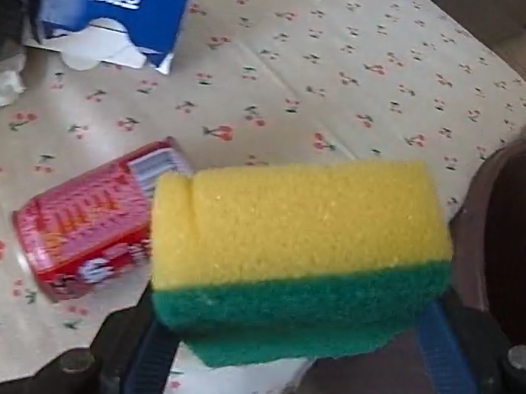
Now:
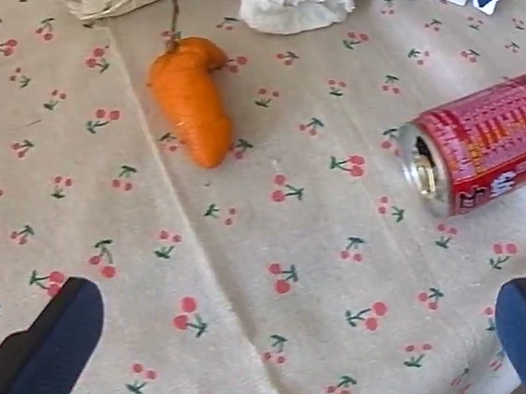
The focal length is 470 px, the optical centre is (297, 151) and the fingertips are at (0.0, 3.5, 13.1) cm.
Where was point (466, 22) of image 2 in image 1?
[137, 86]
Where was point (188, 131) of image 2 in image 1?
out of view
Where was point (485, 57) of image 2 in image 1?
[146, 123]
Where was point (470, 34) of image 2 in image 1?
[138, 99]
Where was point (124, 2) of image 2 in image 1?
out of view
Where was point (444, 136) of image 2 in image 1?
[27, 226]
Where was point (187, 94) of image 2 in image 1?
out of view
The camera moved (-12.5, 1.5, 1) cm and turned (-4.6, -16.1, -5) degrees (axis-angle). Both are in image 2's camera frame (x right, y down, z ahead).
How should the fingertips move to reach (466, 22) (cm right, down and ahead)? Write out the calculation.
Same point in image 1: (137, 86)
Lens distortion: too large to triangulate
Depth ~ 28.6 cm
Right of the camera ~ 11.1 cm
Down from the camera ~ -8.5 cm
Offset = (right, down, depth) - fingertips = (11.1, -8.5, 28.6) - (0.0, 3.5, 13.1) = (11.1, -12.0, 15.5) cm
Between the fingers? no
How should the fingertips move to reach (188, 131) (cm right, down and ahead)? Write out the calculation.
Same point in image 1: out of view, so can't triangulate
Depth ~ 20.9 cm
Right of the camera = (x - centre x) * depth / focal length = (188 - 297) * 20.9 / 470 = -4.8 cm
Down from the camera = (y - centre y) * depth / focal length = (131 - 151) * 20.9 / 470 = -0.9 cm
Offset = (right, down, depth) - fingertips = (-4.8, -0.9, 20.9) - (0.0, 3.5, 13.1) = (-4.8, -4.4, 7.8) cm
Between the fingers? no
